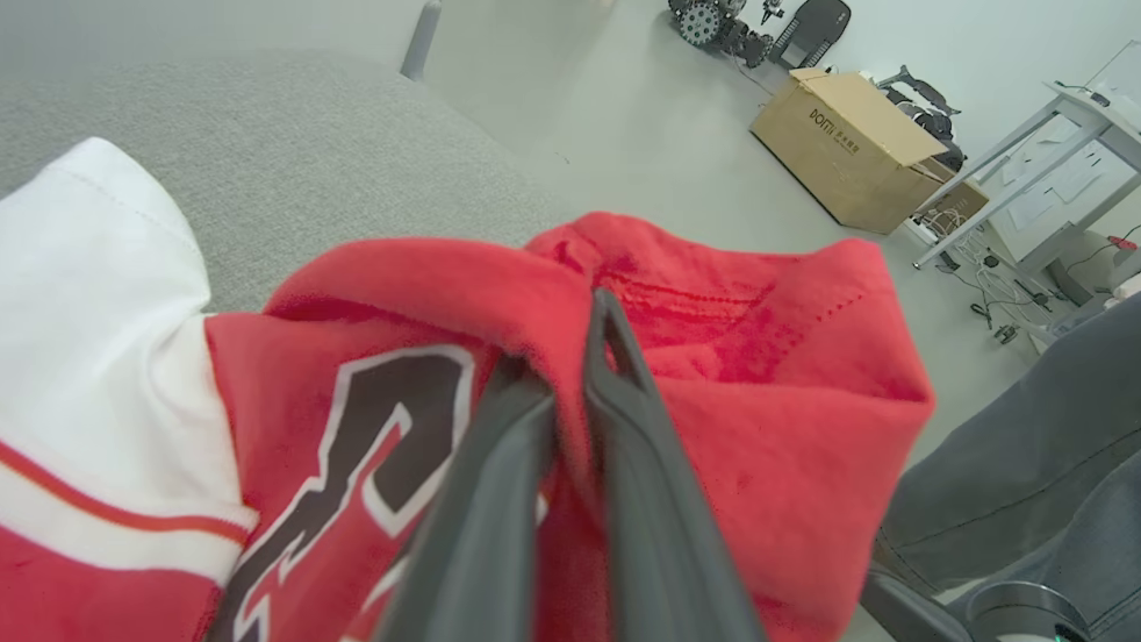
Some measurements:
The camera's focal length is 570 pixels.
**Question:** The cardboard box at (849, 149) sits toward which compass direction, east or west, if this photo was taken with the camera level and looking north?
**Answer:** East

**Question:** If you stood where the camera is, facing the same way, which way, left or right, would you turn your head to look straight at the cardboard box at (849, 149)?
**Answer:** Right

